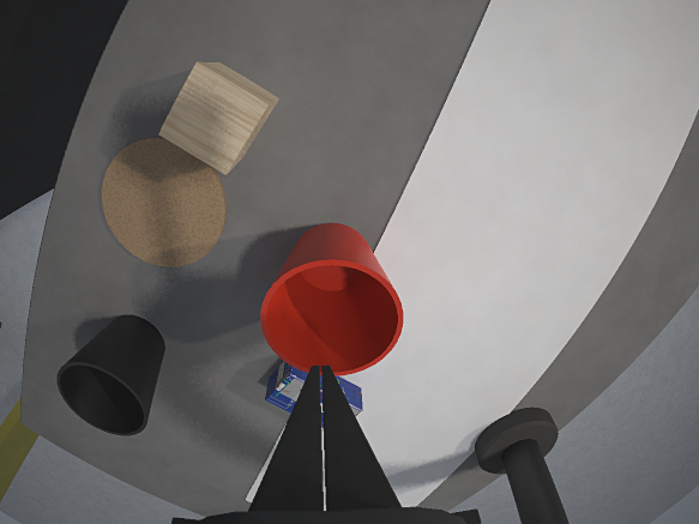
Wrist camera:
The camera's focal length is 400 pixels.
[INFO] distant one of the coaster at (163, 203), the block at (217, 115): the coaster
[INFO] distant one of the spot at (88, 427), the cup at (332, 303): the spot at (88, 427)
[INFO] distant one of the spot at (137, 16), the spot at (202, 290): the spot at (202, 290)
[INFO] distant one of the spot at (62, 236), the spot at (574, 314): the spot at (574, 314)
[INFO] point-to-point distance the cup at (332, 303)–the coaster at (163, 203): 5 inches
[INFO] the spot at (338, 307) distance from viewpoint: 11 inches
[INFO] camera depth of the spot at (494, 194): 10 inches
